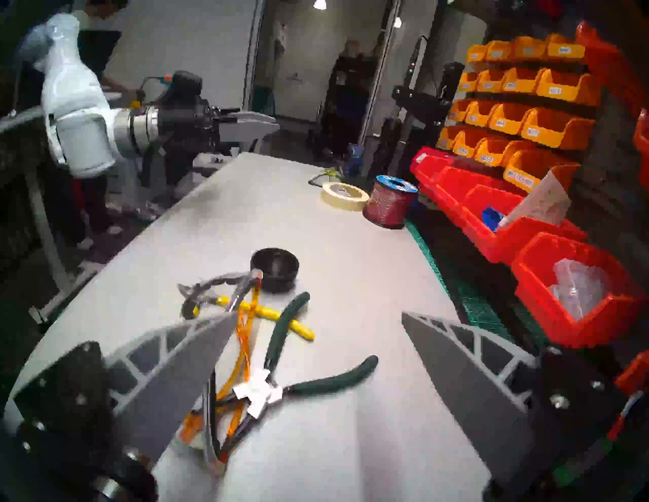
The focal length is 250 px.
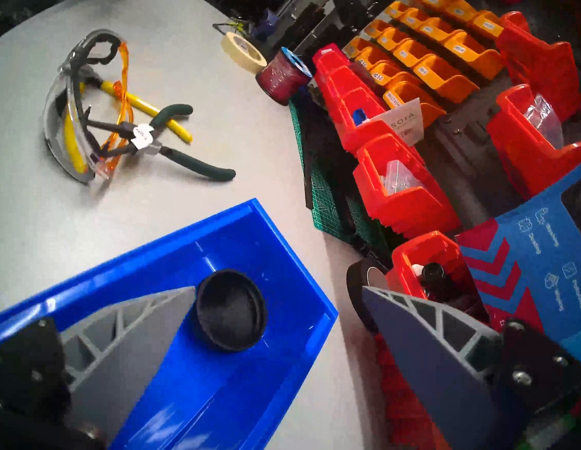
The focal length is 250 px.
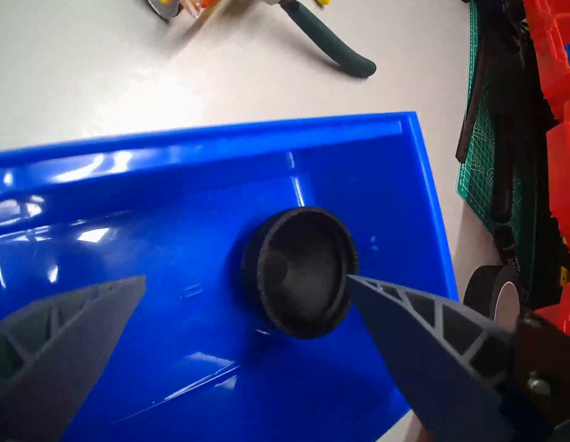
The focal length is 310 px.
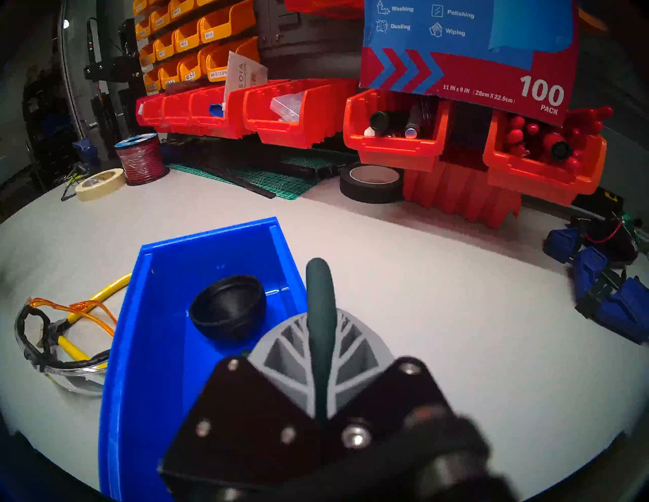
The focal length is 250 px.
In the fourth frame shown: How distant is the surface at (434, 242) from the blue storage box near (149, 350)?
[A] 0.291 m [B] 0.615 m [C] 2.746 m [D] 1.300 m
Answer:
[A]
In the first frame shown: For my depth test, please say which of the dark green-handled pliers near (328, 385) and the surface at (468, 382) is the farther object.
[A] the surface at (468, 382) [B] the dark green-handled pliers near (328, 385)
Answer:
[B]
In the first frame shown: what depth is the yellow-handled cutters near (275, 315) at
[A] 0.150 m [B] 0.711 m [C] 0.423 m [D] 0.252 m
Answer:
[D]
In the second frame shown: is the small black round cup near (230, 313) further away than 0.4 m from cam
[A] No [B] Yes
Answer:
[A]
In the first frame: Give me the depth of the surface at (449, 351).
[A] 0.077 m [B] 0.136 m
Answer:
[A]
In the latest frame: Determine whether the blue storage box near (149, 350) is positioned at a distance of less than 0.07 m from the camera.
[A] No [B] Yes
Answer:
[A]
